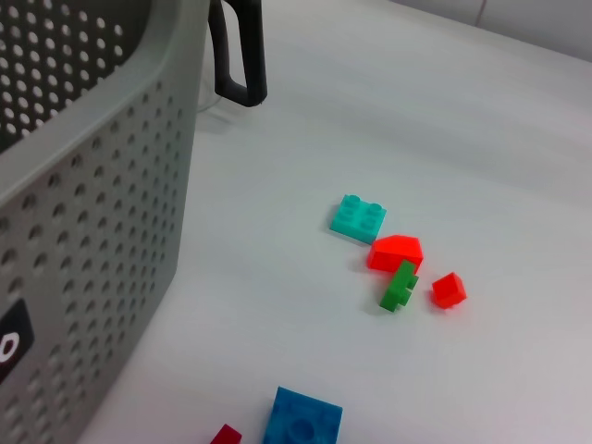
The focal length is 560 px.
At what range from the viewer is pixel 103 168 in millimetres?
171

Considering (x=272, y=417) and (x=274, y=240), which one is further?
(x=274, y=240)

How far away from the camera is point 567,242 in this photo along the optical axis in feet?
1.35

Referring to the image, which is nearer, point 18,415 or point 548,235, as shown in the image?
point 18,415

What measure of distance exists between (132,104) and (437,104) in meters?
0.41

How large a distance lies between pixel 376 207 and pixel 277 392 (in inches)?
6.27

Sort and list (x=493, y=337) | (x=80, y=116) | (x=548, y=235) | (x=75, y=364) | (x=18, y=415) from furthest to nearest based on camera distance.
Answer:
1. (x=548, y=235)
2. (x=493, y=337)
3. (x=75, y=364)
4. (x=18, y=415)
5. (x=80, y=116)

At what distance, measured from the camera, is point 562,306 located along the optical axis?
0.36 metres

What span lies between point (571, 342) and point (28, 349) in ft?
0.98

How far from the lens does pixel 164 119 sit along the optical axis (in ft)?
0.68

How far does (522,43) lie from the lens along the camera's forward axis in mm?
698

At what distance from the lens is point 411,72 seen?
0.58 m

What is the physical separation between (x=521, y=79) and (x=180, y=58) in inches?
20.24

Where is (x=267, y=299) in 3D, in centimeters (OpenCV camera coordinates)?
(-1.3, 4.2, 31.7)

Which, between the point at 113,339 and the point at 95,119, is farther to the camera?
the point at 113,339

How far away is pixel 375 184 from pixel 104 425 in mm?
254

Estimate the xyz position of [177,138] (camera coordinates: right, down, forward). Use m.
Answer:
(-0.046, -0.035, 0.228)

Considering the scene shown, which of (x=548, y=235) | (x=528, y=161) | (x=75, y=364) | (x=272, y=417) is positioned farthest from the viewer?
(x=528, y=161)

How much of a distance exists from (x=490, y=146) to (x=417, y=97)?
8.7 centimetres

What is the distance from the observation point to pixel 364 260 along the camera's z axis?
14.02 inches

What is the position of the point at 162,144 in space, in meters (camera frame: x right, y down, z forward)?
(-0.048, -0.031, 0.213)

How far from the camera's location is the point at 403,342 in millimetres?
313

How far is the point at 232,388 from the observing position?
0.27 m
